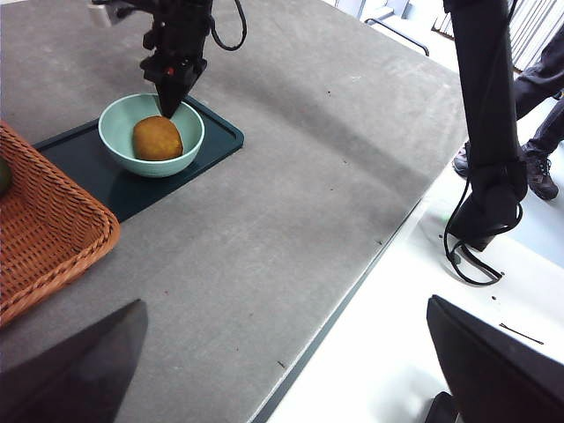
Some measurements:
Query: What's the distance to the basket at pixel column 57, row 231 from the camera position?
Result: Around 42.4 cm.
Query: Relative to the hand, does the basket fall on the left or right?
Result: Hmm, left.
